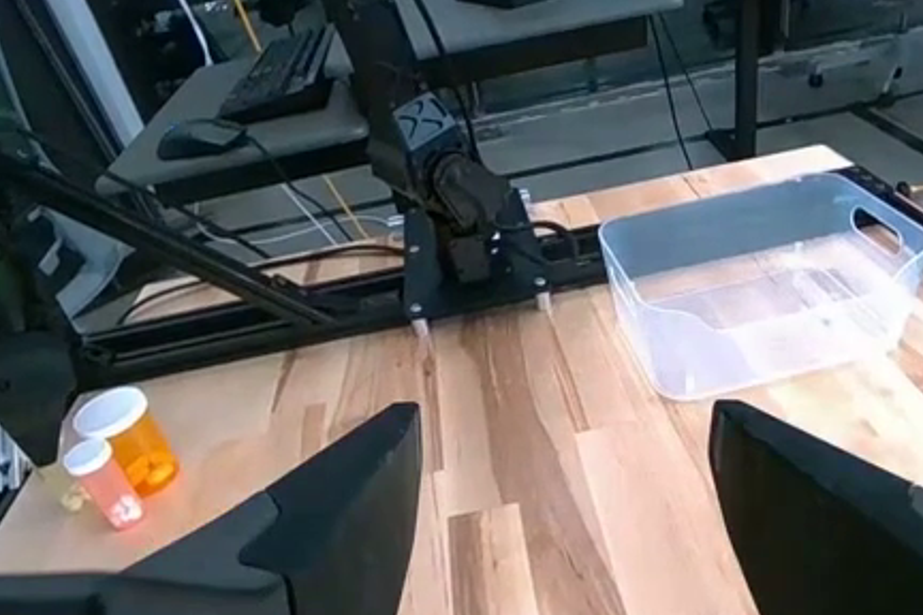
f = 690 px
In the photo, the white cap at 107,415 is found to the left of the gripper.
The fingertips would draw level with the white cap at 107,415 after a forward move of 303 mm.
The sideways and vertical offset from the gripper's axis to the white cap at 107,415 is 275 mm to the left and 169 mm down.
